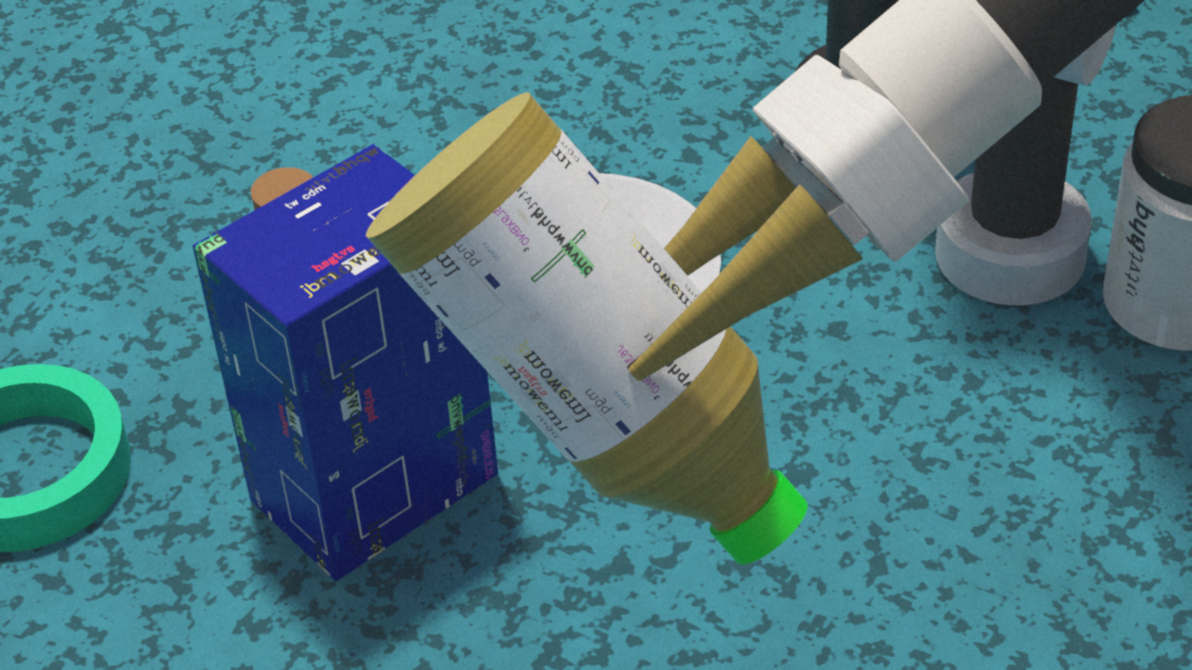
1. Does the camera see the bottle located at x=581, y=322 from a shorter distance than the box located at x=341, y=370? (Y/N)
Y
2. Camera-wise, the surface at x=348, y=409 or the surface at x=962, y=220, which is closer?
the surface at x=348, y=409
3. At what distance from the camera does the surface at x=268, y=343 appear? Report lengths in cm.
95.2 cm
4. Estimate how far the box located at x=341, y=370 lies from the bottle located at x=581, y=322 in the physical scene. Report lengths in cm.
31.3 cm
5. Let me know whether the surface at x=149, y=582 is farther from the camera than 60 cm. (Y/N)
Y
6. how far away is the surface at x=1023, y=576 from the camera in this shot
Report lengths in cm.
102.7 cm
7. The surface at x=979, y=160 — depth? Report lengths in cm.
112.5 cm
